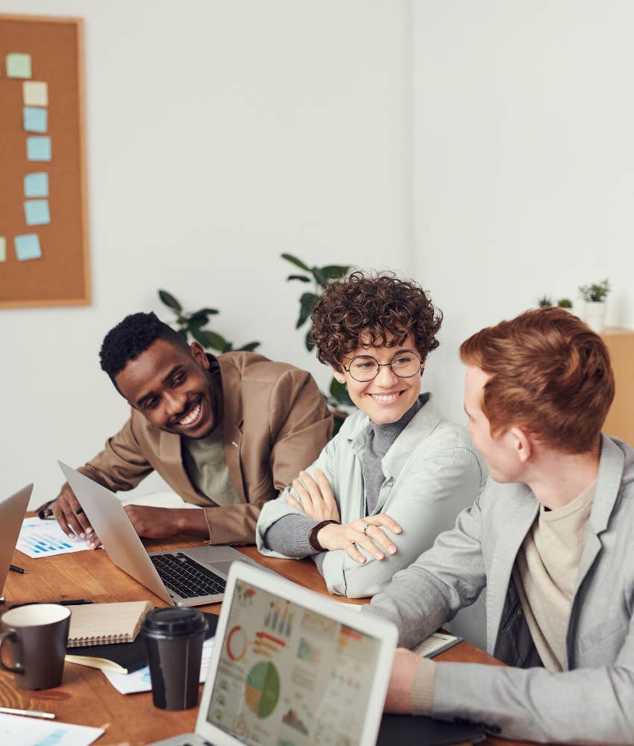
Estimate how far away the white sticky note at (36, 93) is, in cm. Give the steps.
Edges: (35, 81), (35, 106)
Physical size ≈ 10.3 cm
Size in pixels = 106 - 81 = 25 px
Focal length ≈ 920 px
Distance = focal length × physical size / size in pixels = 920 × 10.3 / 25 = 379.0 cm
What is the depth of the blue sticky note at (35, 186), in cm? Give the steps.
Edges: (36, 172), (36, 197)
Physical size ≈ 10.2 cm
Size in pixels = 197 - 172 = 25 px
Distance = focal length × physical size / size in pixels = 920 × 10.2 / 25 = 375.4 cm
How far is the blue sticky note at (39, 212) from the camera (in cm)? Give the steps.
Edges: (24, 212), (50, 212)
Physical size ≈ 10.3 cm
Size in pixels = 50 - 24 = 26 px
Distance = focal length × physical size / size in pixels = 920 × 10.3 / 26 = 364.5 cm
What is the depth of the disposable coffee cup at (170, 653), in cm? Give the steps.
Edges: (174, 607), (174, 711)
Physical size ≈ 13.0 cm
Size in pixels = 711 - 607 = 104 px
Distance = focal length × physical size / size in pixels = 920 × 13.0 / 104 = 115.0 cm
